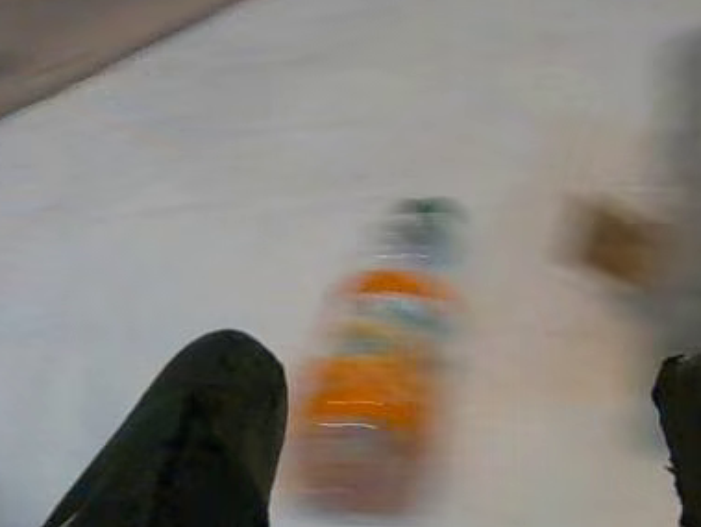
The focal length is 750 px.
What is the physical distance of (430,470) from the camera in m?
0.296

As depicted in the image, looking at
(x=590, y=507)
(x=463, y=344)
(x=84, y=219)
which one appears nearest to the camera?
(x=590, y=507)

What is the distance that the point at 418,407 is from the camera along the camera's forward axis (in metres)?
0.281

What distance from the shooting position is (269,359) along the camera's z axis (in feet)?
0.331

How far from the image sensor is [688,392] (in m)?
0.091

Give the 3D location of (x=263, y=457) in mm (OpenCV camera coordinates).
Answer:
(-10, 22, 85)

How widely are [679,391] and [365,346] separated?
206 mm

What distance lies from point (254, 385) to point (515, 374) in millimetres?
257

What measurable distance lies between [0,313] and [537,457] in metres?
0.298

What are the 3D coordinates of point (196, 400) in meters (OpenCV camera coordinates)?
(-0.016, 0.014, 0.080)

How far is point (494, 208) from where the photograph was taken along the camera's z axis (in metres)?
0.428

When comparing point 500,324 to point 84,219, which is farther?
point 84,219

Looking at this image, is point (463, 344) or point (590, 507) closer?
point (590, 507)

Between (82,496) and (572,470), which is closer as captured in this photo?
(82,496)

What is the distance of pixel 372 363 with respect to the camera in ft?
0.944

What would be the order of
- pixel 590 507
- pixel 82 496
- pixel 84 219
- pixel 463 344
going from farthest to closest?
pixel 84 219 → pixel 463 344 → pixel 590 507 → pixel 82 496

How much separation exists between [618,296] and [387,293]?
4.71 inches

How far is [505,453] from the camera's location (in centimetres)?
29.8

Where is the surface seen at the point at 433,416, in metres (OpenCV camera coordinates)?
(0.036, 0.066, 0.319)

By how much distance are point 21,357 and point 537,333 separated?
260 mm

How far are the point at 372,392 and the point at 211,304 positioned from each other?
15.2cm

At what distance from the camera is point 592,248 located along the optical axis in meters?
0.388

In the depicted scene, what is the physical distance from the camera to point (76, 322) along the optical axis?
40.8cm
